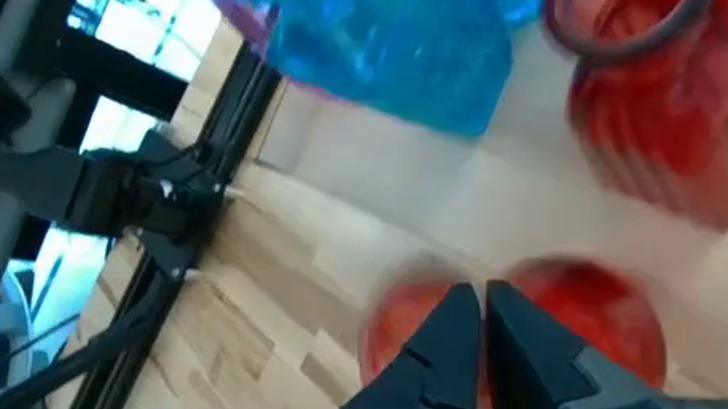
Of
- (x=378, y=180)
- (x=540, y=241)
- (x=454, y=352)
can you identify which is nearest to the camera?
(x=454, y=352)

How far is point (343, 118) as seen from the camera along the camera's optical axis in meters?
0.31

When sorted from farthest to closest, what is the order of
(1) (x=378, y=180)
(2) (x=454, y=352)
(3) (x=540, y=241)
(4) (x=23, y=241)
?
(4) (x=23, y=241) > (1) (x=378, y=180) > (3) (x=540, y=241) > (2) (x=454, y=352)

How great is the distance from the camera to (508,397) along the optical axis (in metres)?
0.08

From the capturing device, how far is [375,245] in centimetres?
46.5

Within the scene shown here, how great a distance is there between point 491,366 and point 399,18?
128 millimetres

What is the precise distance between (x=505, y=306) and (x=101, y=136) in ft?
3.13

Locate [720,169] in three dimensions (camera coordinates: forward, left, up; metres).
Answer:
(0.144, -0.108, 0.011)

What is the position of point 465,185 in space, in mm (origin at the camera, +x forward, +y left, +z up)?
(247, -50, 9)

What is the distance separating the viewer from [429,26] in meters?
0.18

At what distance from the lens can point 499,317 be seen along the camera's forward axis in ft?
0.27

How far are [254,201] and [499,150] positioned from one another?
39.9 cm

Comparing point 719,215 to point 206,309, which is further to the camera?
point 206,309

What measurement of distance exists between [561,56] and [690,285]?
11.7 cm

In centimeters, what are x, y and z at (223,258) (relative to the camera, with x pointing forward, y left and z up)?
(60.4, 15.4, -6.1)

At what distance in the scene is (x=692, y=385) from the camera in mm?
165

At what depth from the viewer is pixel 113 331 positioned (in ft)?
2.06

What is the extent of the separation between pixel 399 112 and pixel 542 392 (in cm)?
16.3

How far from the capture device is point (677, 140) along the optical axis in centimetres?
13.5

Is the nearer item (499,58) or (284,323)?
(499,58)

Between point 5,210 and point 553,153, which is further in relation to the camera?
point 5,210

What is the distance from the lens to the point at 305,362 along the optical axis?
1.598 feet

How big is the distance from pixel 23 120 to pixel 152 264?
0.39 m
